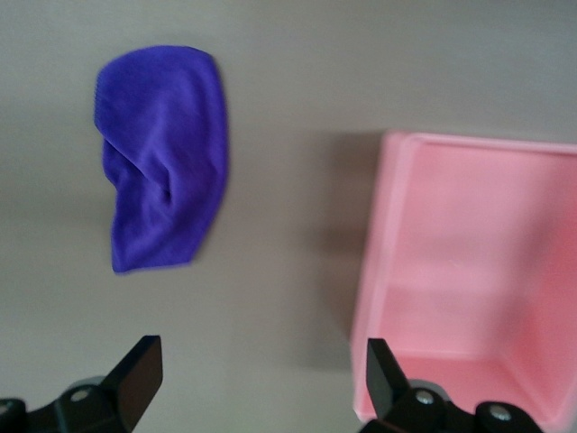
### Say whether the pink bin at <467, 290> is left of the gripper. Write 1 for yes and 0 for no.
0

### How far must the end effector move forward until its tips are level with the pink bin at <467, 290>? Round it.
around 27 cm

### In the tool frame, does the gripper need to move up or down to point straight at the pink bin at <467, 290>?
down

